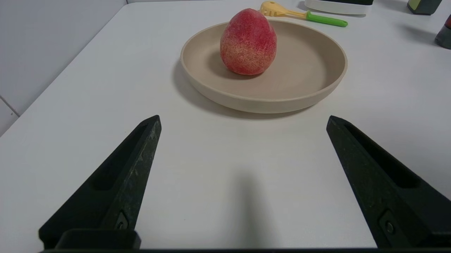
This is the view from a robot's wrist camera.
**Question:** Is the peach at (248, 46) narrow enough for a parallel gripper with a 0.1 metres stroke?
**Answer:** Yes.

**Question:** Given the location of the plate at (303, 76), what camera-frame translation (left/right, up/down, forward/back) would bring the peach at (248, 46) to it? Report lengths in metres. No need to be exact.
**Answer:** right 0.08, down 0.03 and forward 0.04

